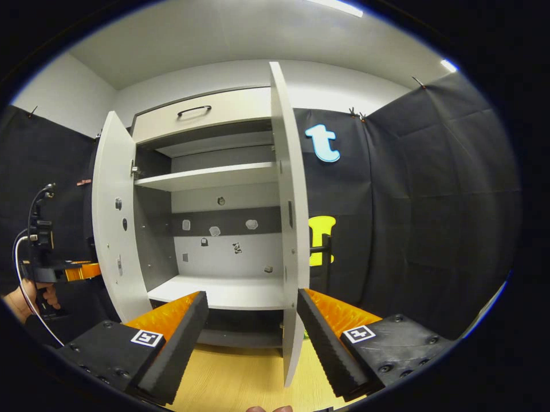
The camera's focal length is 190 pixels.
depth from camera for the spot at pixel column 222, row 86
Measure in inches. Around 23.4 in.
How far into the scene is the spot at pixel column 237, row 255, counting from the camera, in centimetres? That's 39.4 cm.
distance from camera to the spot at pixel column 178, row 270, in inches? The camera is 14.9 in from the spot at pixel column 178, row 270.
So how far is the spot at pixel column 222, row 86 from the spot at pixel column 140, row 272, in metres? About 0.793 m, straight-line.
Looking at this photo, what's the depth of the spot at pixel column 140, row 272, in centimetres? Close to 23.0 cm.
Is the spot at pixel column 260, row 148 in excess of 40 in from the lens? Nope.
